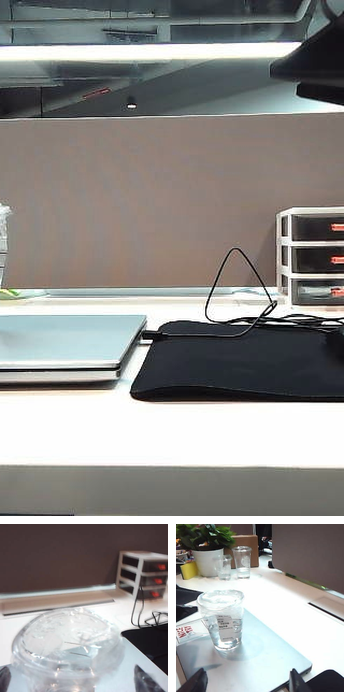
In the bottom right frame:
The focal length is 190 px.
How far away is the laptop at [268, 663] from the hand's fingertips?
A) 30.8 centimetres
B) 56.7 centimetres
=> A
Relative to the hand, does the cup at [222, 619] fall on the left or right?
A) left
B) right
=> A
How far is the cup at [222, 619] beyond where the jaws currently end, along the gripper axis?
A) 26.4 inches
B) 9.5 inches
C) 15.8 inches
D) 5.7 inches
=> B
